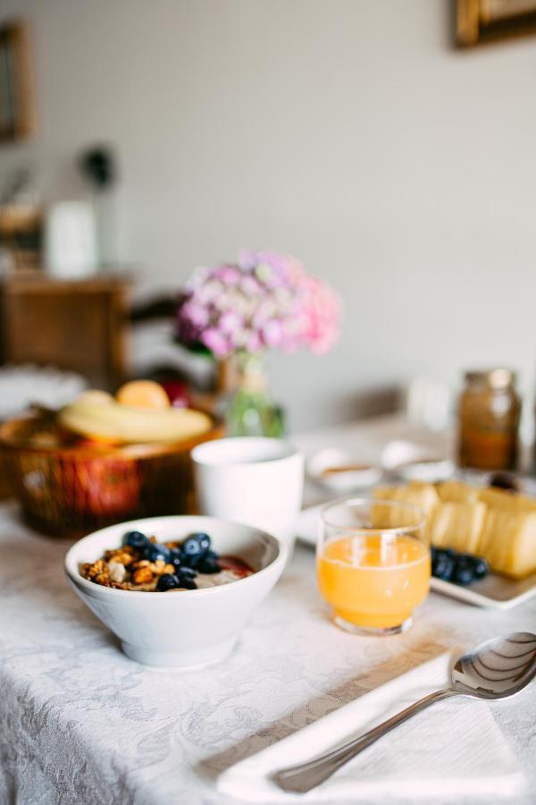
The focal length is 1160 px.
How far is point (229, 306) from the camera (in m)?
1.11
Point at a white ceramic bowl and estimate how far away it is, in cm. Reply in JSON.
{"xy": [181, 611], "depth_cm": 71.9}
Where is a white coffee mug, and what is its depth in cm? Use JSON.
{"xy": [251, 483], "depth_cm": 86.4}
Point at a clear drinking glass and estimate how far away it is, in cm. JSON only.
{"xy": [373, 564], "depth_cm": 79.2}
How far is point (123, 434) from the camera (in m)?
0.97
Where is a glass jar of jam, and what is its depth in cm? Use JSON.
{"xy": [489, 420], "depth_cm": 119.3}
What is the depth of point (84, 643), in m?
0.79
